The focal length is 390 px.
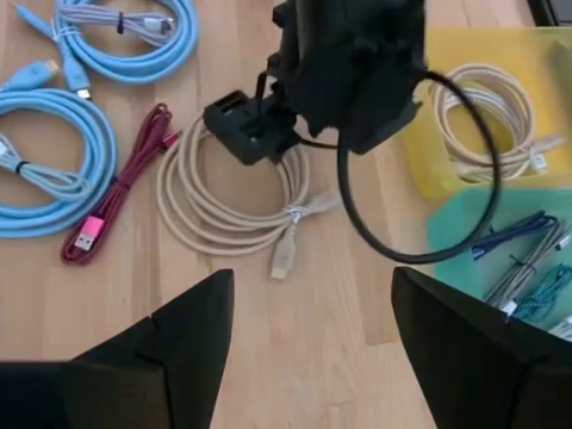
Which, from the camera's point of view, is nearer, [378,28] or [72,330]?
[378,28]

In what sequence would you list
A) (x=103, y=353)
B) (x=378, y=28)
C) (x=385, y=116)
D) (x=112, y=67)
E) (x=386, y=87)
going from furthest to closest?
(x=112, y=67) → (x=385, y=116) → (x=386, y=87) → (x=378, y=28) → (x=103, y=353)

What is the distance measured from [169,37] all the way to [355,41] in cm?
28.4

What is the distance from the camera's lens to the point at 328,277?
0.38m

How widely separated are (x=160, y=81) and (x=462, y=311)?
0.39 meters

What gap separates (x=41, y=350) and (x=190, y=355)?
0.998 ft

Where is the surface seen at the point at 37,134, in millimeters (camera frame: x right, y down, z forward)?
(-231, -75, 348)

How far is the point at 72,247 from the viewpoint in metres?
0.32

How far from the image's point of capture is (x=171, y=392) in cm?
6.0

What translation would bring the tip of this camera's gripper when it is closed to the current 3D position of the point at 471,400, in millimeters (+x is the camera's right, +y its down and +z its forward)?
(27, 15, -38)

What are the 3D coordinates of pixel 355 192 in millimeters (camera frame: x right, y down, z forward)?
(74, -23, 414)

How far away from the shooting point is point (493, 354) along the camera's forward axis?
0.06m

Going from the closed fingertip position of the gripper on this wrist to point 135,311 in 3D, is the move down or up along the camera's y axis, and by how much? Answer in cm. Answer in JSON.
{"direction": "down", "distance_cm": 6.4}

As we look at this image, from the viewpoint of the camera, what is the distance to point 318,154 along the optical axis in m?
0.42

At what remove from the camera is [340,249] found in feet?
1.28

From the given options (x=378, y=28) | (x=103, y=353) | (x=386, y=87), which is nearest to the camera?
(x=103, y=353)

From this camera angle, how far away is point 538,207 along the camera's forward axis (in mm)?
456

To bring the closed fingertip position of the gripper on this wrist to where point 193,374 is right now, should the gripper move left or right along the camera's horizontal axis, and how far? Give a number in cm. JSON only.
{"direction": "left", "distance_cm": 2.4}

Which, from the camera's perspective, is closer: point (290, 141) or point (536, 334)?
point (536, 334)

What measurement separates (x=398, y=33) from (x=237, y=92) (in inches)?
5.76

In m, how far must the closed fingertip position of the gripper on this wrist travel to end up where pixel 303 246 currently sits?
0.27

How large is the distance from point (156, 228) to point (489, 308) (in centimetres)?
31.5

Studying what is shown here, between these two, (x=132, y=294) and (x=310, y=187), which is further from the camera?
(x=310, y=187)

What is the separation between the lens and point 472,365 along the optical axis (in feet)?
0.23

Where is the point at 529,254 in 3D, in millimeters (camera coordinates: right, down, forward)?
(270, 44, 433)

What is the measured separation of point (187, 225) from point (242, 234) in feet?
0.17

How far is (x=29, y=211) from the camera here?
315 millimetres
